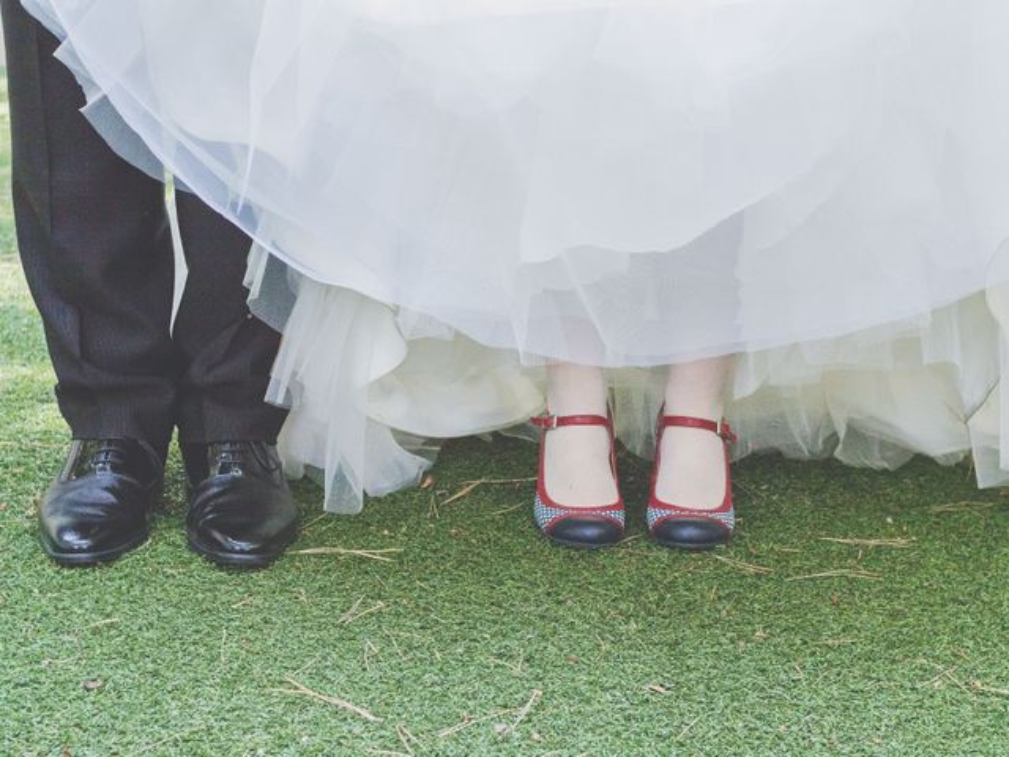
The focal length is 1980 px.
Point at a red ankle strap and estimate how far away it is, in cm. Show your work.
Position in the image: (697, 425)
Edge pixels: (659, 418), (735, 436)
Span in pixels = √((735 − 659)² + (436 − 418)²) = 78 px
Physical span ≈ 7.8 cm
Distance from the camera = focal length × physical span ÷ span in pixels = 1980 × 7.8 ÷ 78 = 198.0 cm
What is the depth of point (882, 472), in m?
2.099
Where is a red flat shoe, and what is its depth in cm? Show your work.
Position in the image: (576, 518)
Edge pixels: (562, 415), (585, 548)
Span in pixels = √((585 − 562)² + (548 − 415)²) = 135 px
Physical span ≈ 13.1 cm
Distance from the camera = focal length × physical span ÷ span in pixels = 1980 × 13.1 ÷ 135 = 192.1 cm
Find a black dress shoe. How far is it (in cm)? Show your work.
Position in the image: (100, 502)
Edge pixels: (55, 560), (144, 443)
Span in pixels = √((144 − 55)² + (560 − 443)²) = 147 px
Physical span ≈ 14.0 cm
Distance from the camera = focal length × physical span ÷ span in pixels = 1980 × 14.0 ÷ 147 = 188.6 cm
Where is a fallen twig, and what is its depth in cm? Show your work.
Position in the image: (349, 552)
Edge pixels: (289, 552), (401, 551)
Span in pixels = √((401 − 289)² + (552 − 551)²) = 112 px
Physical span ≈ 10.8 cm
Distance from the camera = focal length × physical span ÷ span in pixels = 1980 × 10.8 ÷ 112 = 190.9 cm
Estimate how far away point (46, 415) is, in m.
2.199
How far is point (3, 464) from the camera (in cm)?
207.6
